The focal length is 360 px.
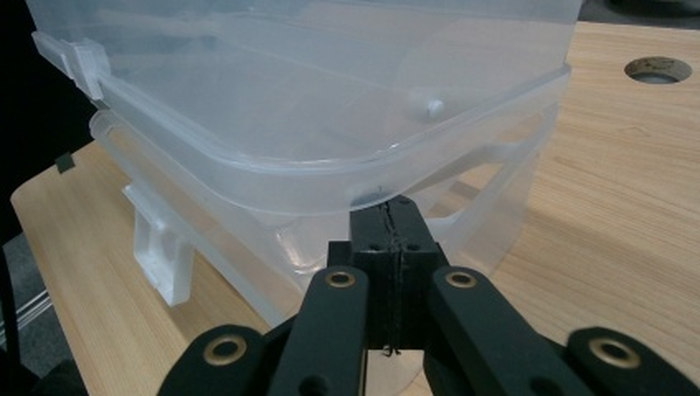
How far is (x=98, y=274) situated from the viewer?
1.050ft

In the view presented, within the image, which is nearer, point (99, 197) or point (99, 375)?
point (99, 375)

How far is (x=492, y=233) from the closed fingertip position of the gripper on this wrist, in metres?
0.131

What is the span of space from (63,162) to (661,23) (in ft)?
6.529

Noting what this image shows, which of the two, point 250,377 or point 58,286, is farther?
point 58,286

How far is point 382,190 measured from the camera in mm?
114

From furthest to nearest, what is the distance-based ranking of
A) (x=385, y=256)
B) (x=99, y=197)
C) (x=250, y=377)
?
(x=99, y=197), (x=385, y=256), (x=250, y=377)

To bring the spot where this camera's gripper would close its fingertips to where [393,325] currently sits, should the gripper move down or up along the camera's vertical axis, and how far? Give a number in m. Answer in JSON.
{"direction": "down", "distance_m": 0.024}

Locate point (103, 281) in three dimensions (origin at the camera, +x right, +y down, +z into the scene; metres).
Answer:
(-0.216, 0.073, 0.312)

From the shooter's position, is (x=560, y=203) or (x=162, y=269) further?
(x=560, y=203)

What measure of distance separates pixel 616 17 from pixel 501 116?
6.210 feet

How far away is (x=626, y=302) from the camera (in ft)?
0.678

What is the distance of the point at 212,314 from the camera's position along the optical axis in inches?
10.39

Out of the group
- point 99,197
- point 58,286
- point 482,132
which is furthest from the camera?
point 99,197

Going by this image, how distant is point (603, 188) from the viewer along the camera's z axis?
0.263 m

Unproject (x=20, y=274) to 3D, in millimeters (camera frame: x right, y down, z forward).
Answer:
(-1150, 270, 1248)

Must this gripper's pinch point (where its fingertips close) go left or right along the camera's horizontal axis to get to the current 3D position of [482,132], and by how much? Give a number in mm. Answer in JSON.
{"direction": "right", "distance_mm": 48}

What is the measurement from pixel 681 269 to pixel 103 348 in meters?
0.390

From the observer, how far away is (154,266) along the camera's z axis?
237 mm

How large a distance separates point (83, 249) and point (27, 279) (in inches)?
48.78

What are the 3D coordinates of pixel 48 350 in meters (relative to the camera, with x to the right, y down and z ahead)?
(-0.857, 0.437, 1.017)

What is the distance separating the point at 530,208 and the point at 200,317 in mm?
258

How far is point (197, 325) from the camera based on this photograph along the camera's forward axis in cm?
26.1

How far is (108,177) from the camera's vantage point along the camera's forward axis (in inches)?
17.00

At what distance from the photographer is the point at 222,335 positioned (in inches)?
2.38

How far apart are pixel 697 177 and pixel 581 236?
98 millimetres

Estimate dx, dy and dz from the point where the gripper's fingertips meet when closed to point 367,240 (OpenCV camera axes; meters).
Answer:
(-0.004, 0.004, -0.024)
